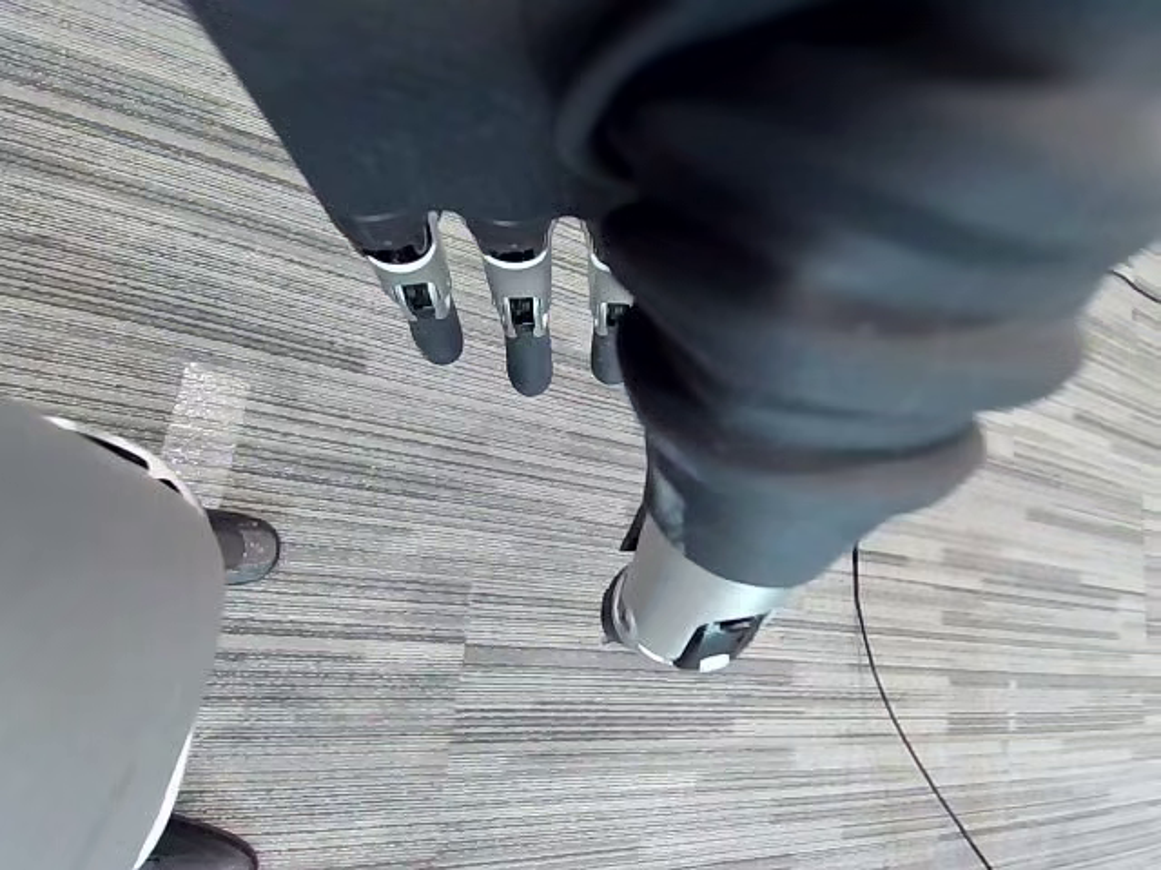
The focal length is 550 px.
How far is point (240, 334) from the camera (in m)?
0.511
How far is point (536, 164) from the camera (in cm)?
7.2
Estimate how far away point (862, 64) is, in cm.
4.3
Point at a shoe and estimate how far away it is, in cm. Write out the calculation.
Location: (247, 539)
Opposite edges: (239, 513), (259, 579)
Span in pixels = sqrt((259 - 239)^2 + (579 - 513)^2) = 69 px
Physical span: about 6.1 cm
Depth = focal length * physical span / span in pixels = 550 * 6.1 / 69 = 48.6 cm
